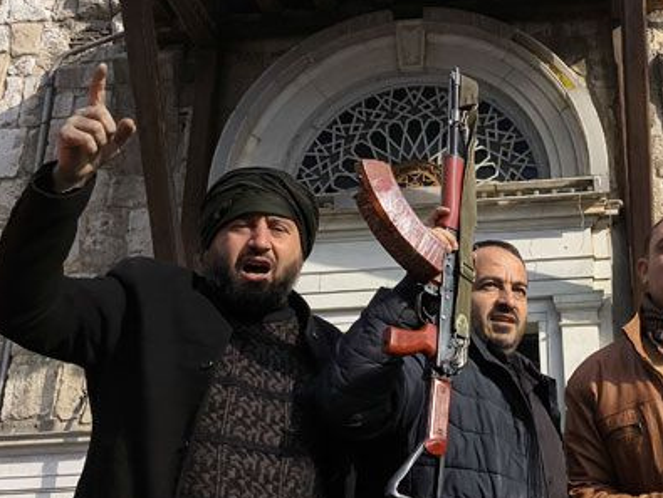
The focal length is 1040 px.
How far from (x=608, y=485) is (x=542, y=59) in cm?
410

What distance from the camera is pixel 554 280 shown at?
5945mm

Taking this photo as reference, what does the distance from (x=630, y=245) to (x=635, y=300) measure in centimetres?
35

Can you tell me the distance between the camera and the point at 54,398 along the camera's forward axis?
6.40 metres

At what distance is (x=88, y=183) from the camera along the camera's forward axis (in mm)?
2241

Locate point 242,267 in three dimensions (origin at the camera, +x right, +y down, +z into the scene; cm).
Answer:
(-20, 4, 249)

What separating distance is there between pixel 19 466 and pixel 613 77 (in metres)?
4.15

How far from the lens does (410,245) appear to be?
221cm

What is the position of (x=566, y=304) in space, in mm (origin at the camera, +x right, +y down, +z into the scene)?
(1345, 321, 5879)

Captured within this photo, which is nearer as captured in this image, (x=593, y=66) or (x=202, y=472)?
(x=202, y=472)

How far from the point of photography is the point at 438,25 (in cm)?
659

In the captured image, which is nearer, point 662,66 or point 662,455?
point 662,455

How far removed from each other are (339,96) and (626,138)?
1959 mm

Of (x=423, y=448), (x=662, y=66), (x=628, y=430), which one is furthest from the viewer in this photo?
(x=662, y=66)

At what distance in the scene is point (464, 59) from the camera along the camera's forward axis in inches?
260

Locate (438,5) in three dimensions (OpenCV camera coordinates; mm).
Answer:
(694, -1583, 6629)

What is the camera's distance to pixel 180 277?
8.13 feet

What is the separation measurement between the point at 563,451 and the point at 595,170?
3669 mm

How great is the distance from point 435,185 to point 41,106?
2.77 metres

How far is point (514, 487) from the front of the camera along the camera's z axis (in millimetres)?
2531

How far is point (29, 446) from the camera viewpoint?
20.5ft

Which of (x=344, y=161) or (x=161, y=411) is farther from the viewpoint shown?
(x=344, y=161)

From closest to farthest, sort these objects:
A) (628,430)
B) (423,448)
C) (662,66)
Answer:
(423,448) → (628,430) → (662,66)
